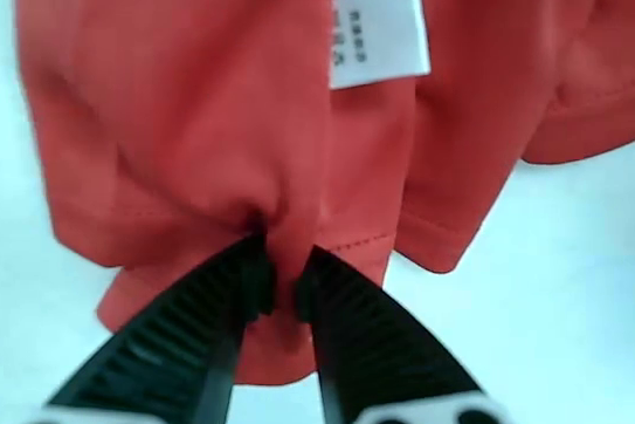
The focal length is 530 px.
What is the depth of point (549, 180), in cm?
15.9
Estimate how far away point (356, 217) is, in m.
0.146
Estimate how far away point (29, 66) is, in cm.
13.3
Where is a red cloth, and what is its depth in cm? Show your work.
Location: (194, 130)
Edges: (38, 140), (627, 140)
Span in the image = 627 − 38 = 589 px
True span ≈ 16.1 cm
Depth = focal length × true span ÷ span in the image = 530 × 16.1 ÷ 589 = 14.5 cm
